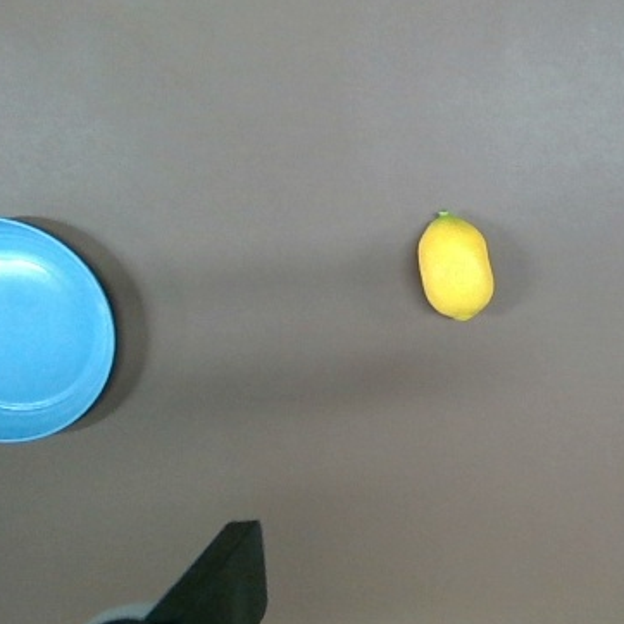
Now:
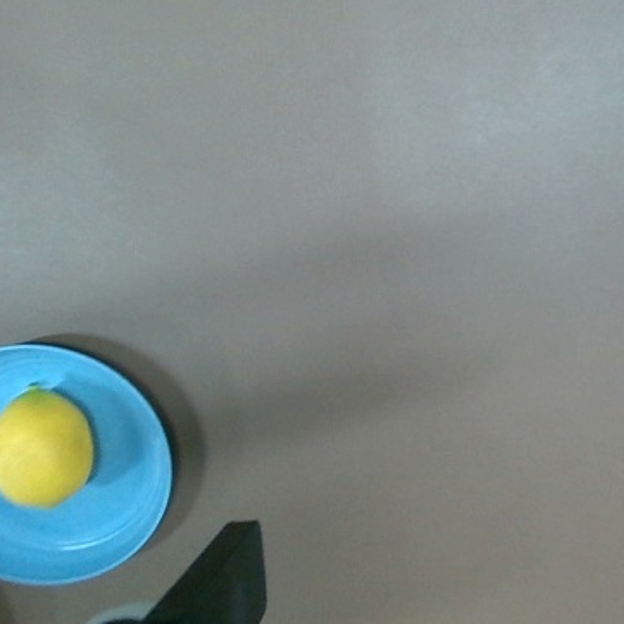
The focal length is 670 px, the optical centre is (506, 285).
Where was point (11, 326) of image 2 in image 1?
out of view
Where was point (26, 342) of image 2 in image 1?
[7, 217]
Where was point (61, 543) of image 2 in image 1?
[1, 410]
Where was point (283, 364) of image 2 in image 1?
[233, 281]
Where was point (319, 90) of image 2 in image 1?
[307, 38]
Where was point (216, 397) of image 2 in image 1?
[167, 301]
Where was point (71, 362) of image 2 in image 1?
[44, 245]
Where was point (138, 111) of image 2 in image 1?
[142, 28]
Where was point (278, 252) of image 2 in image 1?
[245, 178]
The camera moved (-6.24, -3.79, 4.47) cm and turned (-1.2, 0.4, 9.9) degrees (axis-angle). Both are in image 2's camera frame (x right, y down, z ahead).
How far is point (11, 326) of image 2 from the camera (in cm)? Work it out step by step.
In image 1: out of view, so can't triangulate
Depth by eye ≈ 52.6 cm
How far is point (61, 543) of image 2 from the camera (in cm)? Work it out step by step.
In image 1: (1, 410)
Lens distortion: small
With the camera's turn undone = (1, 410) rotated by (1.2, -0.4, -9.9) degrees = (24, 481)
Disparity in y = 481 − 543 = -62 px
Pixels from centre = 481 − 285 = 196 px
Depth = (focal length × move down − pixels from centre × move ahead) / disparity = (670 × (-3.79) − 196 × 4.47) / (-62) = (-2539.3 − 876.12) / (-62) = -3415.42 / (-62) = 55.1 cm
